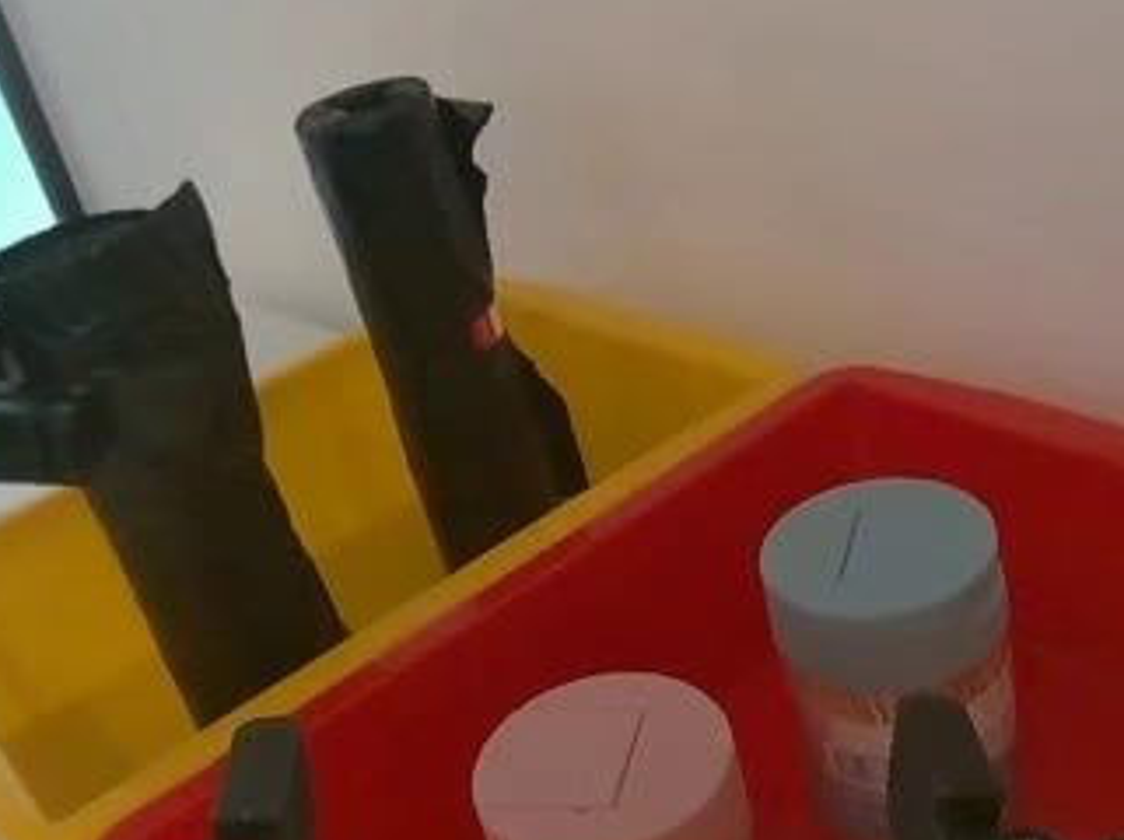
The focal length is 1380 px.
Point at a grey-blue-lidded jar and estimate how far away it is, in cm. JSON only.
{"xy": [884, 579], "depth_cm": 27.6}
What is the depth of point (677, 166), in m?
0.451
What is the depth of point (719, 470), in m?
0.357
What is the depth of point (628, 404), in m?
0.447
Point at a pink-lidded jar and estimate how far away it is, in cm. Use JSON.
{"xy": [614, 803], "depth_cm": 24.2}
